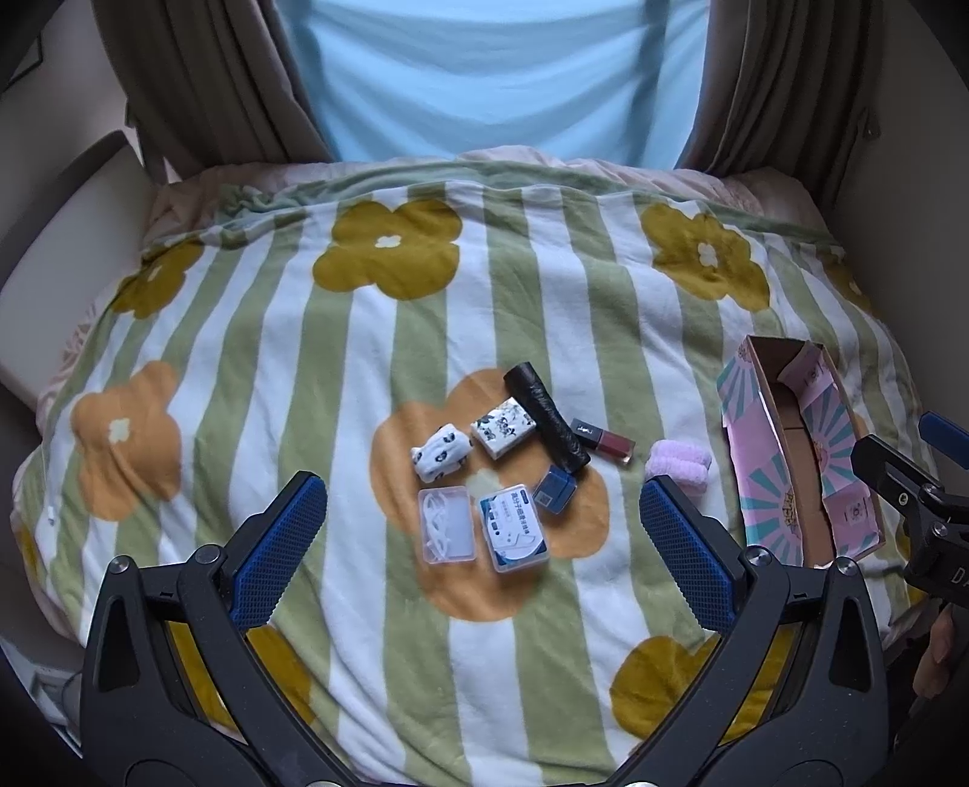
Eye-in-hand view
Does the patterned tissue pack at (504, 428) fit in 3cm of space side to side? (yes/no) No.
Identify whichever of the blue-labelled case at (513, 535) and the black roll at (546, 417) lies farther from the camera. black roll
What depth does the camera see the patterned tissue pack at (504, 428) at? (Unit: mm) 426
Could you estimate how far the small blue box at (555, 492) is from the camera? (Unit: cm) 37.4
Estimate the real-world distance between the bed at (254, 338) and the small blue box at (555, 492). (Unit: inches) 18.4
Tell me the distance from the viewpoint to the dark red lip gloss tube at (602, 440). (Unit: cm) 42.4
